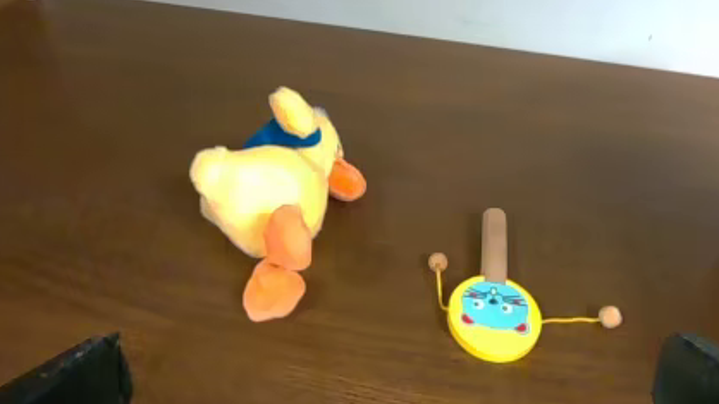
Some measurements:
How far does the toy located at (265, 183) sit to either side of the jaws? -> 71 millimetres to the left, approximately.
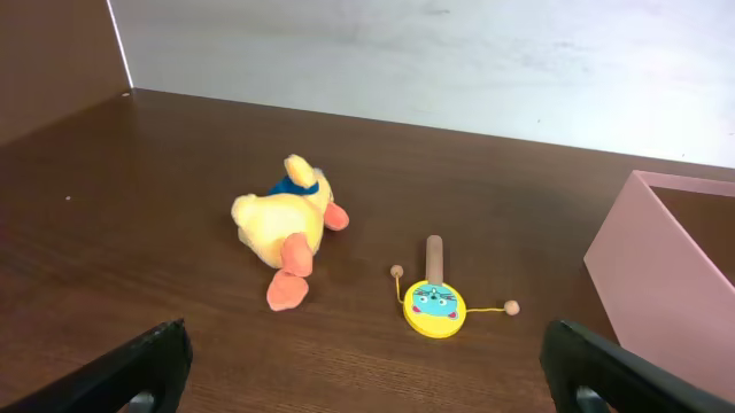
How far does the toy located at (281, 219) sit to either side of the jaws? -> 71 millimetres to the left, approximately.
